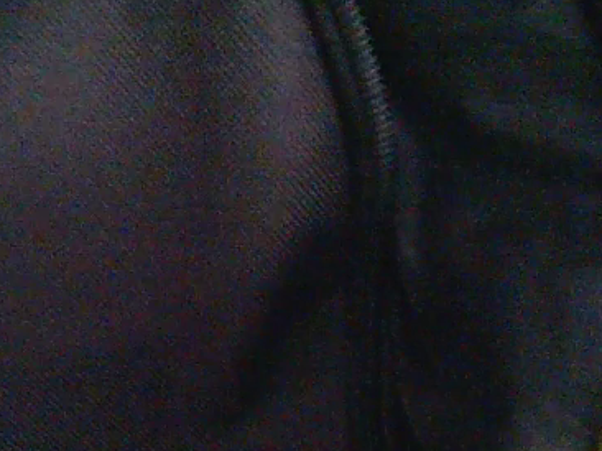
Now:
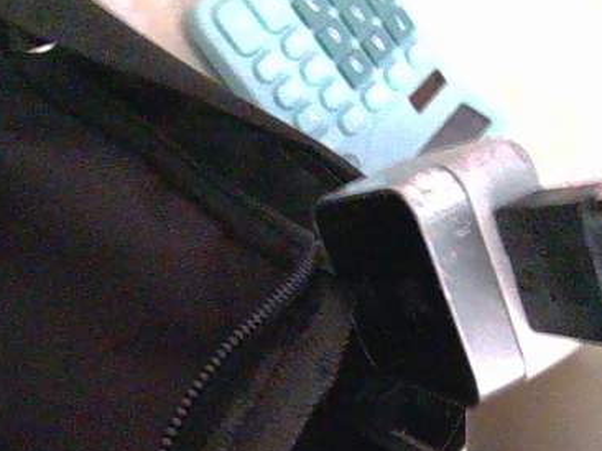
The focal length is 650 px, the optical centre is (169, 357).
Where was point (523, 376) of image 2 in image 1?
out of view
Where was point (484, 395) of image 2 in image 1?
moved
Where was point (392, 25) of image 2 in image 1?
out of view
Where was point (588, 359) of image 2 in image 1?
out of view
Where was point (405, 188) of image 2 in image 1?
moved
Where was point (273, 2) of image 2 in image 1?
out of view
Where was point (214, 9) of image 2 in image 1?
out of view
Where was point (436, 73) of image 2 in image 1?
out of view
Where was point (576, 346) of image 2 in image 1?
out of view
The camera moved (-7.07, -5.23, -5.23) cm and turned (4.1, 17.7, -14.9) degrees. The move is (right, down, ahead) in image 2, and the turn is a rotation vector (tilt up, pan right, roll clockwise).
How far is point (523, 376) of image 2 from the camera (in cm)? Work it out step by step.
Match in image 1: out of view, so can't triangulate
Estimated depth ≈ 10.7 cm
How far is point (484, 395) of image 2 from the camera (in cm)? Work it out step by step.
Match in image 1: it moved, so can't triangulate
Estimated depth ≈ 10.7 cm
